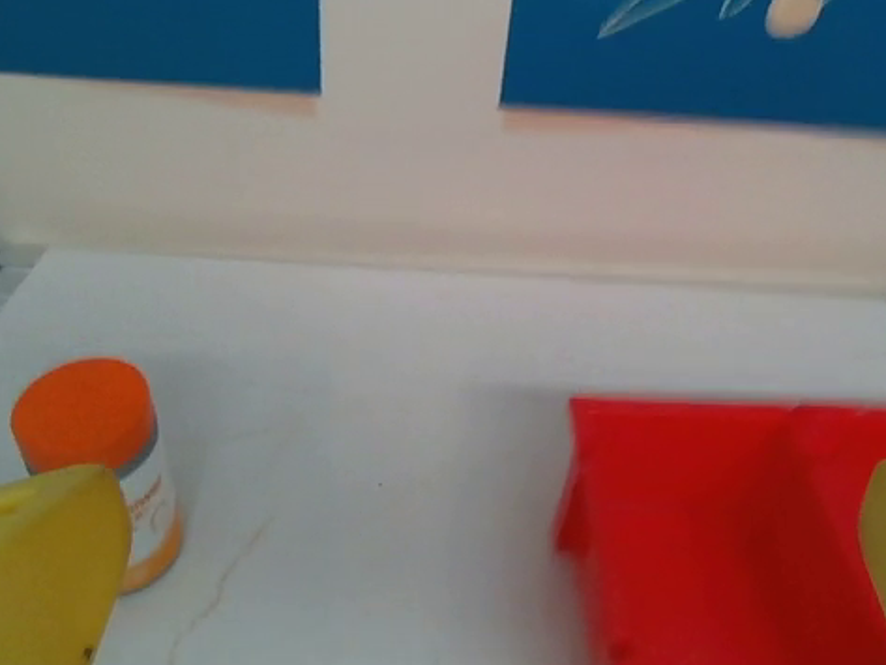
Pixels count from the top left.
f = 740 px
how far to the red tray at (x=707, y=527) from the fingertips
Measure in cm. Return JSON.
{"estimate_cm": 35.6}
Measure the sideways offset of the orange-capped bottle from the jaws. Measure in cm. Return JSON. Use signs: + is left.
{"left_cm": 16.0}
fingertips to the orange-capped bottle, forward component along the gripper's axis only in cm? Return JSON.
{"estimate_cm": 16.4}
